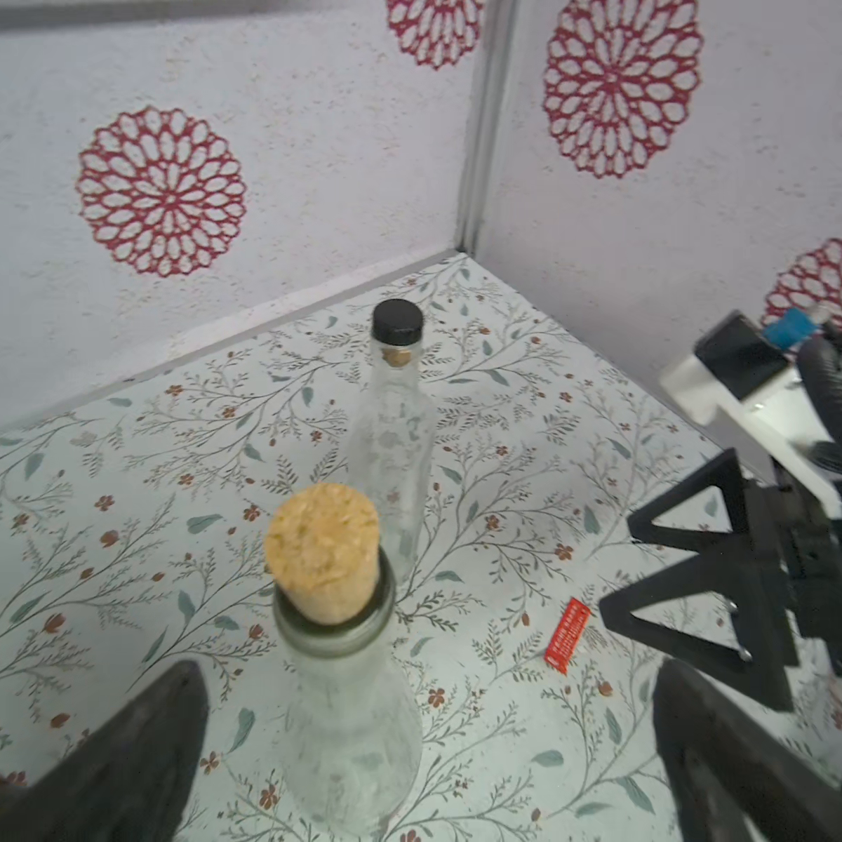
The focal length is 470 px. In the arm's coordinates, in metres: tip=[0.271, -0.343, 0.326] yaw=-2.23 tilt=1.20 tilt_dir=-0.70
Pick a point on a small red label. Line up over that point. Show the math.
Small red label: at (575, 615)
Where the gripper would land: (395, 812)
Offset right in the image: about 0.155 m
Offset up in the image: about 0.133 m
Image right, in the arm's axes = (cos(yaw), sin(yaw)) = (cos(-2.23), sin(-2.23)) = (-0.612, -0.790)
Image up, in the arm's axes = (-sin(yaw), cos(yaw)) = (0.790, -0.612)
Move = offset right * image right + offset up * image up = 0.155 * (-0.612, -0.790) + 0.133 * (0.790, -0.612) = (0.010, -0.204) m
New position = tip + move = (0.271, -0.343) + (0.010, -0.204) = (0.281, -0.547) m
Distance to move = sqrt(0.010^2 + (-0.204)^2) = 0.204 m
Already lined up (within 0.02 m)? 0.204 >= 0.02, so no
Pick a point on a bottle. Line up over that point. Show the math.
Bottle: at (396, 413)
Where the gripper would land: (395, 812)
Offset right in the image: about -0.015 m
Offset up in the image: about 0.173 m
Image right, in the arm's axes = (cos(yaw), sin(yaw)) = (cos(-2.23), sin(-2.23)) = (-0.612, -0.790)
Image up, in the arm's axes = (-sin(yaw), cos(yaw)) = (0.790, -0.612)
Move = offset right * image right + offset up * image up = -0.015 * (-0.612, -0.790) + 0.173 * (0.790, -0.612) = (0.146, -0.094) m
New position = tip + move = (0.271, -0.343) + (0.146, -0.094) = (0.417, -0.437) m
Distance to move = sqrt(0.146^2 + (-0.094)^2) = 0.174 m
Already lined up (within 0.02 m)? 0.174 >= 0.02, so no
